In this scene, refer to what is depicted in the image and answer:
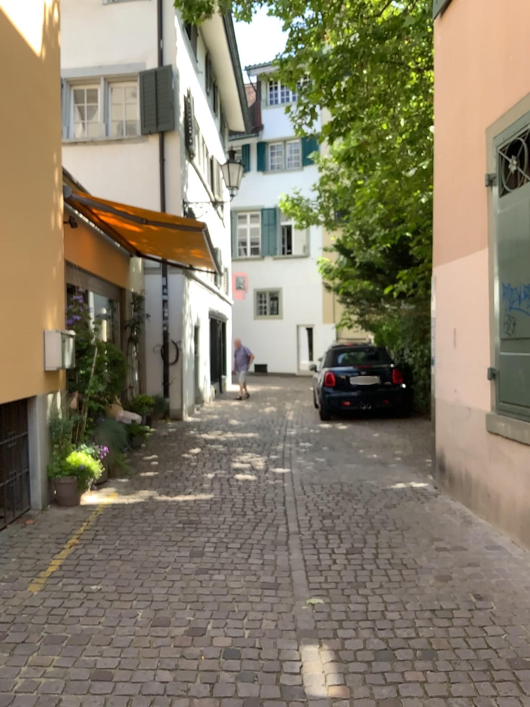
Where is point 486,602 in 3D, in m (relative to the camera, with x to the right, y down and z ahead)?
(1.21, 1.37, 3.26)

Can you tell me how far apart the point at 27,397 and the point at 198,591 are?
2349mm

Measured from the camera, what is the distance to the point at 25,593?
3.39 metres

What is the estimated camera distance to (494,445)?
462 centimetres

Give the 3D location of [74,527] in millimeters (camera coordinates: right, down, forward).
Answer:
(-1493, 1372, 4629)

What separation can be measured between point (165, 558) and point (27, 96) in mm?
3775

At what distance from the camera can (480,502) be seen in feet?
15.5

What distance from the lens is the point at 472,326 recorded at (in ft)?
16.0

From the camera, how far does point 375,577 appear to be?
3650mm

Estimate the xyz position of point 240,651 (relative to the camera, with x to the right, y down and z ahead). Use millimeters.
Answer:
(-122, 1415, 2799)

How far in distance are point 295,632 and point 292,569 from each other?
84 cm

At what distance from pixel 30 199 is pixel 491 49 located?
381 cm

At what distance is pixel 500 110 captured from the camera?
4258mm

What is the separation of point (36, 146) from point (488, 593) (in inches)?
187

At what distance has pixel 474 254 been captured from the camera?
15.9 ft

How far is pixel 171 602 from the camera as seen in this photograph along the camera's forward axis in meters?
3.32

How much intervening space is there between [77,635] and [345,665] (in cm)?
131

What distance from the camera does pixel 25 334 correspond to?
477 centimetres
